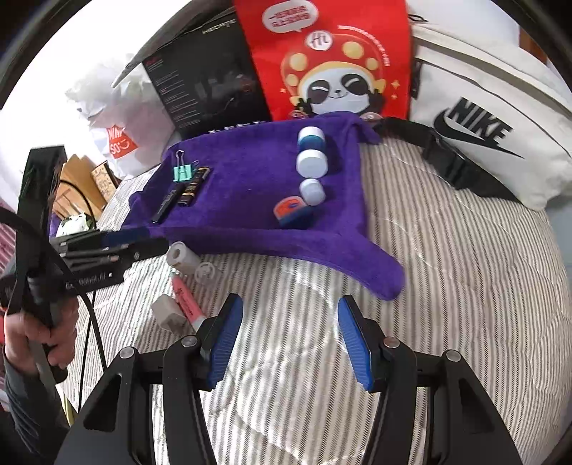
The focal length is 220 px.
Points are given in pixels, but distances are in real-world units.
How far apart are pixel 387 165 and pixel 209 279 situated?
0.861 ft

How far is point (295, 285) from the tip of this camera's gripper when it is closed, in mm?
74

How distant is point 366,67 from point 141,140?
428 millimetres

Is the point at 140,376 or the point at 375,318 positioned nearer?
the point at 140,376

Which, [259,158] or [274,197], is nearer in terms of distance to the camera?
[274,197]

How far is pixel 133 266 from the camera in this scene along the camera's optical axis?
26.9cm

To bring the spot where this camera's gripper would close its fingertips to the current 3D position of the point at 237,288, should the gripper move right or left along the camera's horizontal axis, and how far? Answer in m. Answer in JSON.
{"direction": "left", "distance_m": 0.054}

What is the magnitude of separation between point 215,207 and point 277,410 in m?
0.246

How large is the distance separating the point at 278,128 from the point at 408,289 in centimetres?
28.3

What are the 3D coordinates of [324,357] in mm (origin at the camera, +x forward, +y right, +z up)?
(163, 28, -94)

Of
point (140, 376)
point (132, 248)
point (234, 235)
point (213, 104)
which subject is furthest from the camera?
point (213, 104)

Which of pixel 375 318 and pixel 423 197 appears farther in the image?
pixel 423 197

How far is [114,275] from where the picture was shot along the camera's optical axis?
11.7 cm

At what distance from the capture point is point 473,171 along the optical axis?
18.8 centimetres

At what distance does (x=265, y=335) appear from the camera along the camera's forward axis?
18.4 cm

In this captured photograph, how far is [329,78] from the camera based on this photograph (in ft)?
0.814

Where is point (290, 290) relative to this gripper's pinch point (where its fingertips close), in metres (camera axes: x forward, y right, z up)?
(0.073, -0.001, -0.007)

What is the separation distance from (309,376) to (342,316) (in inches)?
3.35

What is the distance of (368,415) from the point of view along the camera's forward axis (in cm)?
12.7

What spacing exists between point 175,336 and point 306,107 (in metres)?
0.359

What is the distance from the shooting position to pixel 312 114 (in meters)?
0.305

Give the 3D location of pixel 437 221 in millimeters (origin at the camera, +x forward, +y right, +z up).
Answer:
(202, 161, 23)

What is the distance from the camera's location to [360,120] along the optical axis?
10.01 inches

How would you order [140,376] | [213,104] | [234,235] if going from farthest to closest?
[213,104], [234,235], [140,376]

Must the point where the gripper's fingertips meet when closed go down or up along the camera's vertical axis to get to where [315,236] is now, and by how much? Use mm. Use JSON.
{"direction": "up", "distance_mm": 42}

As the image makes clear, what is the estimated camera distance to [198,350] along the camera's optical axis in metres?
0.071

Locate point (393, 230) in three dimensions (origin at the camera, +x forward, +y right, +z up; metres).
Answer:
(0.209, 0.107, 0.013)
